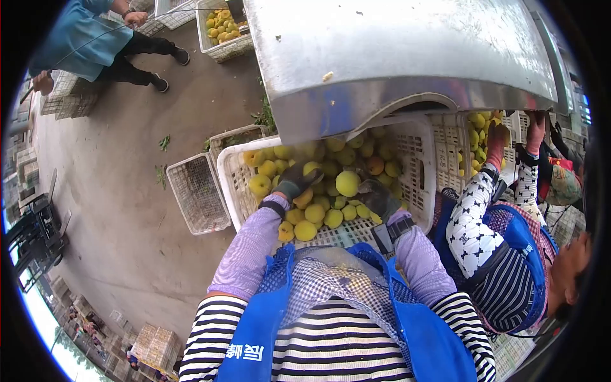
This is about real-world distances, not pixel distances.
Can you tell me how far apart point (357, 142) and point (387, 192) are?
21.2 centimetres

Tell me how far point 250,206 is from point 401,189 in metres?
0.50

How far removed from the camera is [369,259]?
34.4 cm

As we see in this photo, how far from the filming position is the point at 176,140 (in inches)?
52.28

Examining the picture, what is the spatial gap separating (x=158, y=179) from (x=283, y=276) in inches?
65.79

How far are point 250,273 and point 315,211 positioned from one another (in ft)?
1.02

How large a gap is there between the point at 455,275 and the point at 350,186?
0.37m

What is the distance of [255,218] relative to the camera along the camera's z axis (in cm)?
38.8

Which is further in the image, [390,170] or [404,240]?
[390,170]

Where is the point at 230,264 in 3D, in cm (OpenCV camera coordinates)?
(-12.0, 12.7, 29.8)

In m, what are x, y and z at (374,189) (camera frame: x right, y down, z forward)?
(0.159, 0.001, 0.401)

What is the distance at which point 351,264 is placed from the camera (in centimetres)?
27.1

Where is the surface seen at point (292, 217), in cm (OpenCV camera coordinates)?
(-2.8, 8.8, 60.8)

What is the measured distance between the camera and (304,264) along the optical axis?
0.25 meters

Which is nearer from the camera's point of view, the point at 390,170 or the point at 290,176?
the point at 290,176

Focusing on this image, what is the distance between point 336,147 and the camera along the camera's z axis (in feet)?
1.88

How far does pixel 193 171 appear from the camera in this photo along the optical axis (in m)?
1.40

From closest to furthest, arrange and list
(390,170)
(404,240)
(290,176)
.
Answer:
(404,240) < (290,176) < (390,170)

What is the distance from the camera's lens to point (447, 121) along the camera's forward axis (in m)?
0.49

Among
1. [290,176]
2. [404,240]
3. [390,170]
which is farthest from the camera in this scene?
[390,170]

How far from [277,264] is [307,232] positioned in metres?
0.31

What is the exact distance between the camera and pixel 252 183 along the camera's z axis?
0.55 meters
